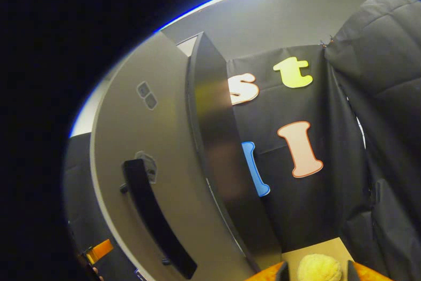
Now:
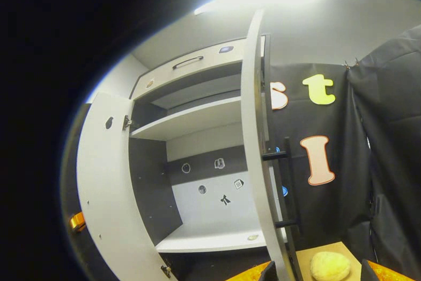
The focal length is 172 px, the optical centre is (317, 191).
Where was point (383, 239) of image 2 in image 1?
[387, 232]
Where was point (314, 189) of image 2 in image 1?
[301, 181]
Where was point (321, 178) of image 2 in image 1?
[307, 169]
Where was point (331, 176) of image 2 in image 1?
[318, 165]
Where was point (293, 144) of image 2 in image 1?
[270, 136]
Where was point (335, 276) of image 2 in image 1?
out of view
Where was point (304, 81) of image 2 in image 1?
[275, 67]
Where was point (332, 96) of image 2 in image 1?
[308, 78]
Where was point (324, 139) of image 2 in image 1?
[305, 125]
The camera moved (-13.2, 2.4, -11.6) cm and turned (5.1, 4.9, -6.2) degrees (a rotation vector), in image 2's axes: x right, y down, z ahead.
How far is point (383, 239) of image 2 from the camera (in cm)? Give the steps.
Match in image 1: (387, 232)
Lens distortion: too large to triangulate
Estimated depth ≈ 94.6 cm
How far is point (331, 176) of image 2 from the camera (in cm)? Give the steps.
Match in image 1: (318, 165)
Lens distortion: too large to triangulate
Estimated depth ≈ 100.4 cm
